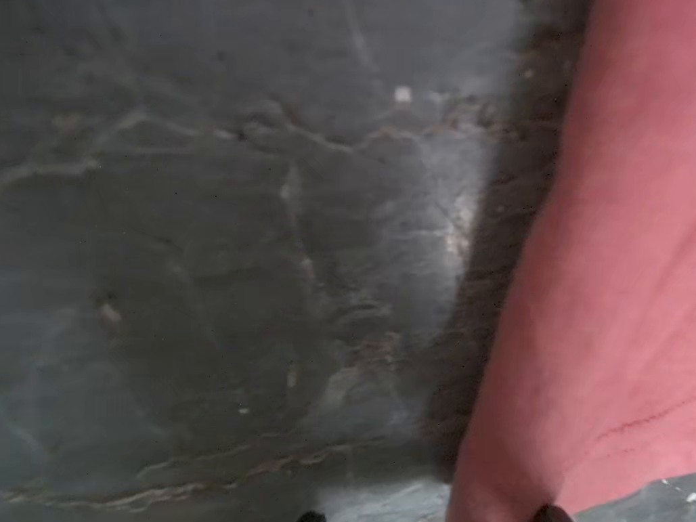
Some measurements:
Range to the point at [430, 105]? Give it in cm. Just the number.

6.5

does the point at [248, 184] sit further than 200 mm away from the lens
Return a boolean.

false

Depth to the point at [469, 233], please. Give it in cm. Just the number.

7.4

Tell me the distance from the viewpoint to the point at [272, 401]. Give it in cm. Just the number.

8.4

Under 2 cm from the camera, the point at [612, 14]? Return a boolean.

false

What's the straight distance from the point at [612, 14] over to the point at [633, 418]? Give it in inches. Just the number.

2.9

